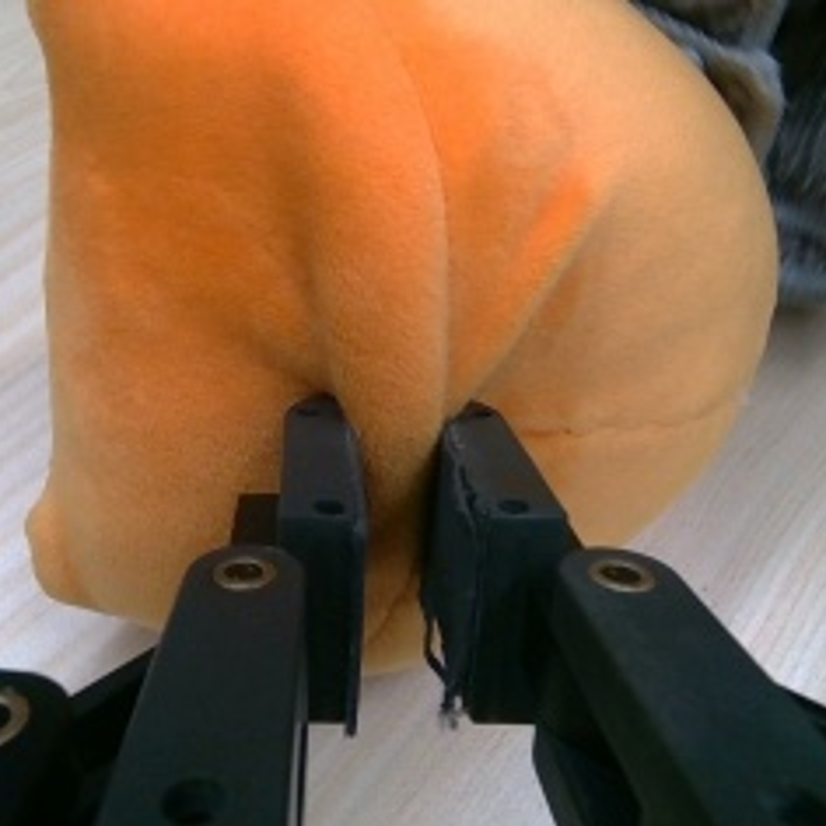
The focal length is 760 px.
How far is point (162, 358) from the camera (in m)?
0.097
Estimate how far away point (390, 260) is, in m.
0.087
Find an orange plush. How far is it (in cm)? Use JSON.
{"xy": [411, 204], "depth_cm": 8.5}
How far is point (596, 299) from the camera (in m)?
0.099
